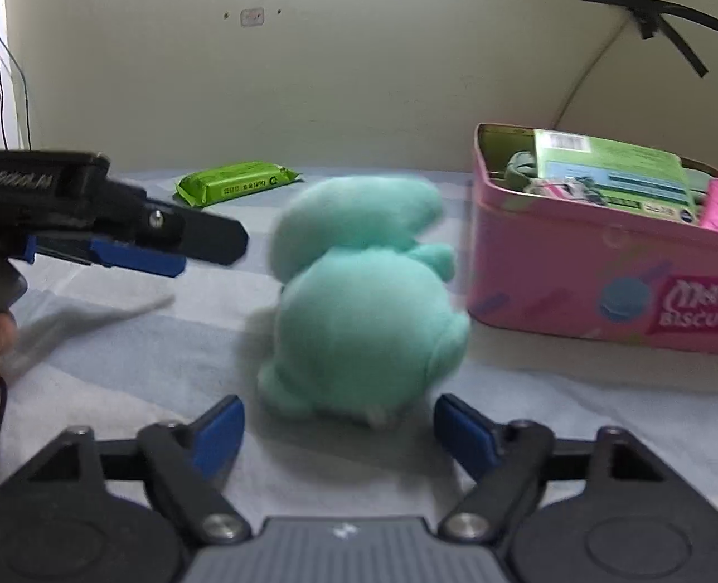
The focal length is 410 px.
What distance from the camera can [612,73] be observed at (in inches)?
14.80

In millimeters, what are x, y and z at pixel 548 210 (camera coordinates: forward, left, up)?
(160, -80, 34)

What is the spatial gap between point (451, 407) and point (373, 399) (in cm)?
2.4

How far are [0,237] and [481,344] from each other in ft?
0.730

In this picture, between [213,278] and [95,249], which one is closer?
[95,249]

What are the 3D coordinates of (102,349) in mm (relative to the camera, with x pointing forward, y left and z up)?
(189, 136, -30)

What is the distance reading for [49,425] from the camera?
0.141 metres

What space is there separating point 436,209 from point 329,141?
1.310ft

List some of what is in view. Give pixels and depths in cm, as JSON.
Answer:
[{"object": "teal plush toy", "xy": [362, 313], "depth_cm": 11.8}, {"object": "green packet", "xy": [234, 182], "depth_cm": 41.0}, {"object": "cream wall", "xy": [334, 62], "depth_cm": 46.0}, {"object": "pink biscuit tin", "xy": [613, 280], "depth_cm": 16.4}]

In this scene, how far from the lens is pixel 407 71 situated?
0.445m

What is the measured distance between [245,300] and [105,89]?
23.25 inches

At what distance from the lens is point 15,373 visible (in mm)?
169

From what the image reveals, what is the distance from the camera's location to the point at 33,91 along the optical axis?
0.569m

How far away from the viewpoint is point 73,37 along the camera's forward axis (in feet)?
1.633

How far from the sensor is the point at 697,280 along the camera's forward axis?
0.147 meters

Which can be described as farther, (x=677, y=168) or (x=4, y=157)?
(x=677, y=168)

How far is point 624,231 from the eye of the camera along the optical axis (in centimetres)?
15.2

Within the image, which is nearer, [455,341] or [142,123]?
[455,341]
